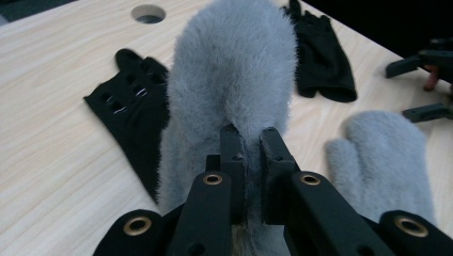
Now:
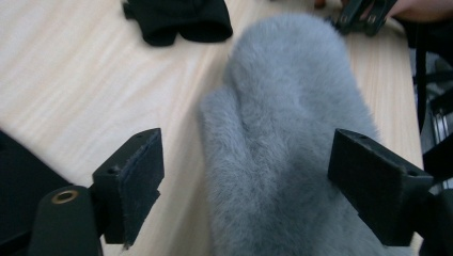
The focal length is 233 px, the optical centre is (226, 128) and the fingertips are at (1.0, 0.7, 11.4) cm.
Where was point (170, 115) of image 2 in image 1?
[309, 143]
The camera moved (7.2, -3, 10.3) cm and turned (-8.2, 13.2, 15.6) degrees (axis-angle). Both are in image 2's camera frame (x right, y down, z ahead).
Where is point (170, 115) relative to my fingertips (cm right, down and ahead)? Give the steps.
In image 1: (309, 143)
Lens distortion: small
Without the rotation = (309, 143) rotated by (8.2, -13.2, -15.6) degrees = (250, 95)
Parallax in x = 250 - 170 = 80 px
Pixels from centre = 250 - 226 = 24 px
Depth = (focal length * move right - pixels from centre * move ahead) / parallax = (233 * 7.2 - 24 * 10.3) / 80 = (1677.6 - 247.2) / 80 = 1430.4 / 80 = 17.9 cm
Right of the camera = (x - centre x) * depth / focal length = (170 - 226) * 17.9 / 233 = -4.3 cm
Down from the camera = (y - centre y) * depth / focal length = (115 - 128) * 17.9 / 233 = -1.0 cm
Offset = (right, down, depth) - fingertips = (-4.3, -1.0, 17.9) - (1.0, 0.7, 11.4) = (-5.3, -1.7, 6.5) cm
Between the fingers? no
